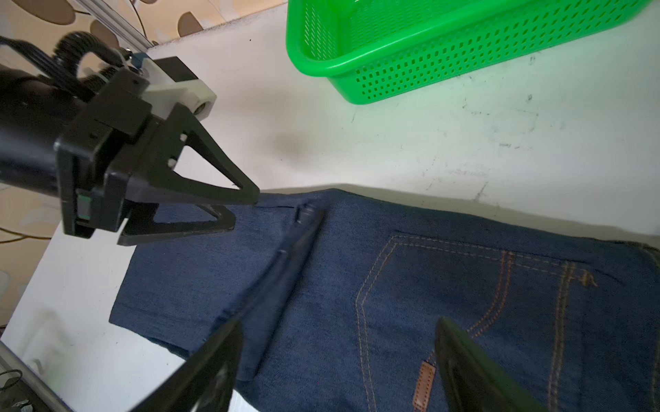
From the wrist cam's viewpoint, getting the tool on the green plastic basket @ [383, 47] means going up.
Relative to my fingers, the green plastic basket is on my right.
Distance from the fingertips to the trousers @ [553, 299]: 16.1 centimeters.
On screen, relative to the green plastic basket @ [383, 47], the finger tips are lower.
